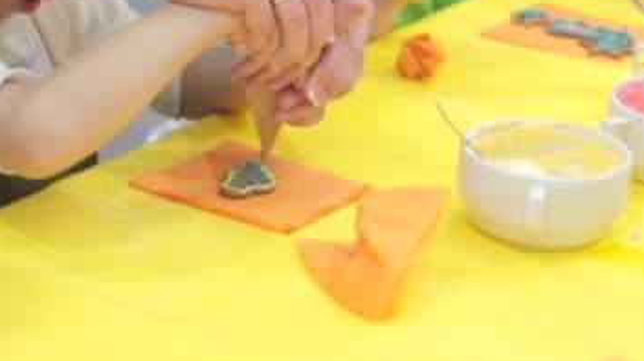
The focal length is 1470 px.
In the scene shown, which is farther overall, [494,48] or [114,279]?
[494,48]

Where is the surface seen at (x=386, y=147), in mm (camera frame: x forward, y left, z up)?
(1174, -51, 26)

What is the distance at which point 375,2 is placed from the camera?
4.80 ft

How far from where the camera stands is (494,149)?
1.10 meters

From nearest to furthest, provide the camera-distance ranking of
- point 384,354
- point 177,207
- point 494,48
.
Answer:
point 384,354 < point 177,207 < point 494,48

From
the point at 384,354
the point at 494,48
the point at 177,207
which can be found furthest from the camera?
the point at 494,48

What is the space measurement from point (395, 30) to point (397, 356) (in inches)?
27.0

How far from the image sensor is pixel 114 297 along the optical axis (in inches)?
36.0

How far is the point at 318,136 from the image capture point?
1191 millimetres

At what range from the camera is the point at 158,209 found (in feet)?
3.42

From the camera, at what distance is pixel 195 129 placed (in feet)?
3.96

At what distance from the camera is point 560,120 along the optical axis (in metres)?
1.23

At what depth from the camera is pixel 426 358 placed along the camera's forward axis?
0.87 meters

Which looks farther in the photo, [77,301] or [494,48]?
[494,48]

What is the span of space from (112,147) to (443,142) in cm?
117

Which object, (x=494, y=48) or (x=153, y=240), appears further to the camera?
(x=494, y=48)

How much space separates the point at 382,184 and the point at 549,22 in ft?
1.45

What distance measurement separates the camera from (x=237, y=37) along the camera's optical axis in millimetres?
1087

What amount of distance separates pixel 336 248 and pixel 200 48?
0.18 metres

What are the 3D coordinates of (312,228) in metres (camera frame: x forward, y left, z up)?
(1.03, 0.01, -0.03)

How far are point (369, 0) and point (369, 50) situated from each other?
22 centimetres

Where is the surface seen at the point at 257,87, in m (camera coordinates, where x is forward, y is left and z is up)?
(1.14, 0.05, 0.07)

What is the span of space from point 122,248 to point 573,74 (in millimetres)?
542
